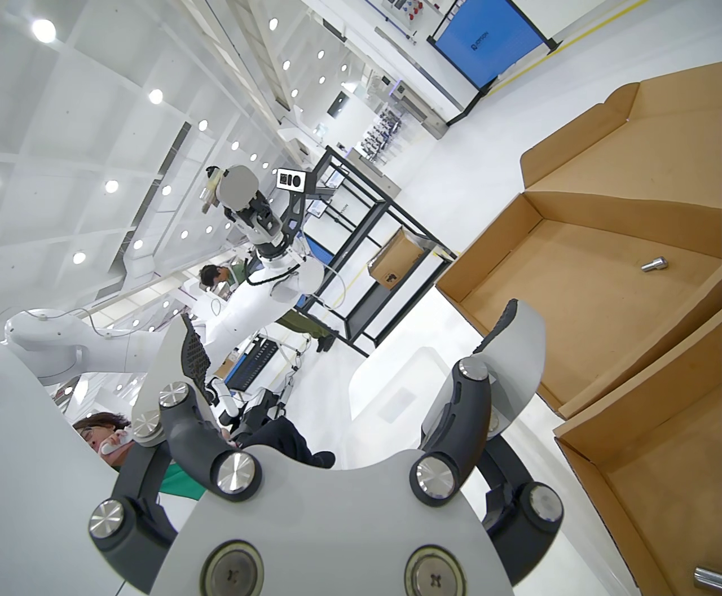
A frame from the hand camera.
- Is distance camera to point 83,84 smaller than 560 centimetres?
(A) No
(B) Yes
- B
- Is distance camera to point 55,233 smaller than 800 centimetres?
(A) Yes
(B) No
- A
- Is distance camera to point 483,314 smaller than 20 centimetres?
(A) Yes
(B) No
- B
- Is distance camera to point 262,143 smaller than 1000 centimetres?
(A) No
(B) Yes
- B
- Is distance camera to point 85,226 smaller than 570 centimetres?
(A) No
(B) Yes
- B
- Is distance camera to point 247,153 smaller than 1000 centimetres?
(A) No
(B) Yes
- B
